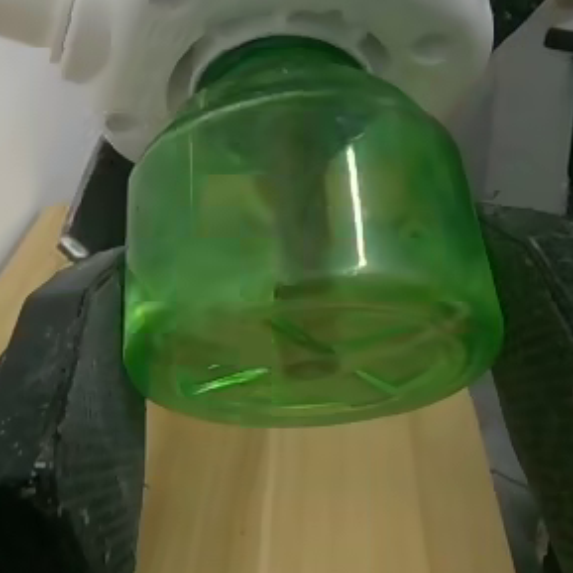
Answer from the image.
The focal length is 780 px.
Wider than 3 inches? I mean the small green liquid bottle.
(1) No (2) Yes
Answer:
(1)
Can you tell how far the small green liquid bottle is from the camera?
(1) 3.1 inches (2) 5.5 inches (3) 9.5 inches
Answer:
(1)
